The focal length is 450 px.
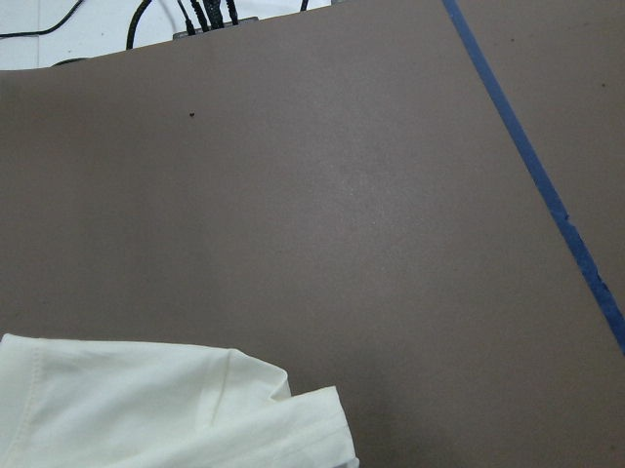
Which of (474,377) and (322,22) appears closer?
(474,377)

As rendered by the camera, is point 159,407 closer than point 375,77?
Yes

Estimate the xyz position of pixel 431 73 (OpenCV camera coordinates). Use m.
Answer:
(0.087, -0.117, 0.333)

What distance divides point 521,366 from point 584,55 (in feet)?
0.79

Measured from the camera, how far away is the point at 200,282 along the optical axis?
27.5 centimetres

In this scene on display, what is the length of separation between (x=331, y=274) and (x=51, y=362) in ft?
0.55

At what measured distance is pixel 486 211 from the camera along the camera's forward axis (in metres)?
0.28

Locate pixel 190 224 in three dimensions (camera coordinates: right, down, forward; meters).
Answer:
(-0.079, -0.005, 0.291)

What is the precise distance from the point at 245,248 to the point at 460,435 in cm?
16.0

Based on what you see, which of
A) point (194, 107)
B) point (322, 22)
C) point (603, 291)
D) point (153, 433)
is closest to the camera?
point (153, 433)

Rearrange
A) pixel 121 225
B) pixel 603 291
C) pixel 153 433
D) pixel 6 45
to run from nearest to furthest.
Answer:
pixel 153 433, pixel 603 291, pixel 121 225, pixel 6 45

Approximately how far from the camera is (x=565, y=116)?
1.023 ft

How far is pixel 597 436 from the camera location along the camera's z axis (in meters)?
0.23

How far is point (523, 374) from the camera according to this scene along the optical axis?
9.61 inches

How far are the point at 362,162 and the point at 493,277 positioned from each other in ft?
0.36

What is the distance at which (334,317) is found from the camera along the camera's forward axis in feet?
0.86

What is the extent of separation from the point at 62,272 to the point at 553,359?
0.29 metres

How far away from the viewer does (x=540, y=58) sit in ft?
1.10

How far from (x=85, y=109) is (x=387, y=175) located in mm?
227

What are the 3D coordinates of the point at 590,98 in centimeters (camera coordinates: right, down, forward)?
(19.5, -9.4, 31.7)

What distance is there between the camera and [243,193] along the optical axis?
0.30 m

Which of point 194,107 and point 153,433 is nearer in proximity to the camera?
point 153,433

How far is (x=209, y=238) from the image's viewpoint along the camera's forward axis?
0.940 ft
